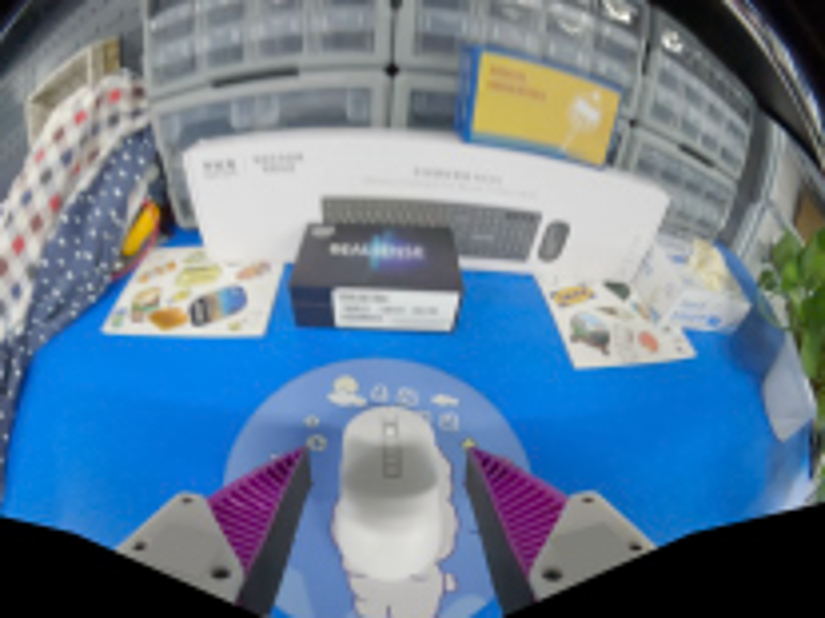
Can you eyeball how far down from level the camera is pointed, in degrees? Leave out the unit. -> 45
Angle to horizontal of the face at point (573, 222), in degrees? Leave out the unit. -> 90
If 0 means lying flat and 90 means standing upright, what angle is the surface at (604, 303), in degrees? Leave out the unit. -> 0
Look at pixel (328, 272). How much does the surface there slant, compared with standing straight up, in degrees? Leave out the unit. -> 88
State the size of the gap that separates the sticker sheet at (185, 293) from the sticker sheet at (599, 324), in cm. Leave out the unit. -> 28.2
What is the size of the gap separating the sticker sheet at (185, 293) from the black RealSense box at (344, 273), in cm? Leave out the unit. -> 3.1
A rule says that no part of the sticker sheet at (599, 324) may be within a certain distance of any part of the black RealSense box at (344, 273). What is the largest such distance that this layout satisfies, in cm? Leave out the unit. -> 11.2
